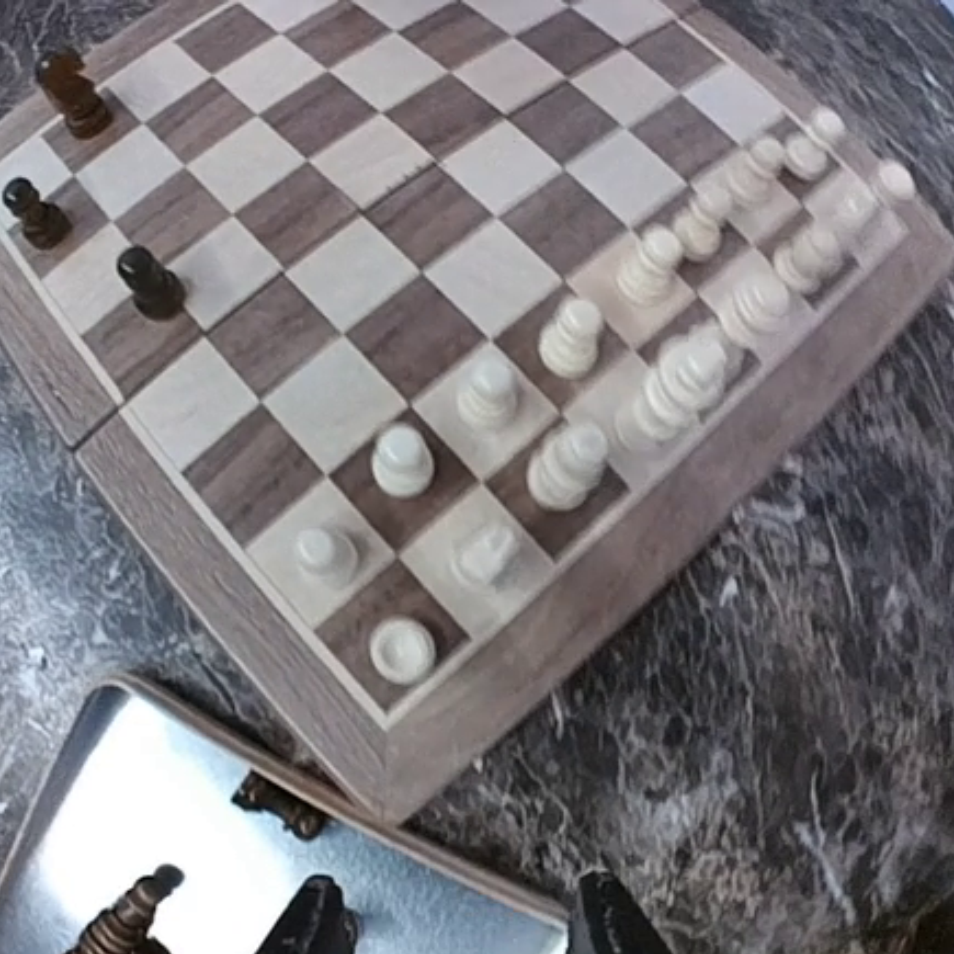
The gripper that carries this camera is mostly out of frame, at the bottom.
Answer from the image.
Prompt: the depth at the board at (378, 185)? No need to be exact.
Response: 9 inches

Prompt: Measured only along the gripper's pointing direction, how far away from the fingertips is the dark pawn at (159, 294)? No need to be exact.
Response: 6 inches

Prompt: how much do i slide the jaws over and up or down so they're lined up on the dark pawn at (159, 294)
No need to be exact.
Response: 3 inches left; 2 inches up

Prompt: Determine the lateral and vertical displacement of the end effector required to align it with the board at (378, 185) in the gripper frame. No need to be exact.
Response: 1 inch left; 4 inches up

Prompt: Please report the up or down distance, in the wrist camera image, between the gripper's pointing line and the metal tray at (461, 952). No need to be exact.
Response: 5 inches down

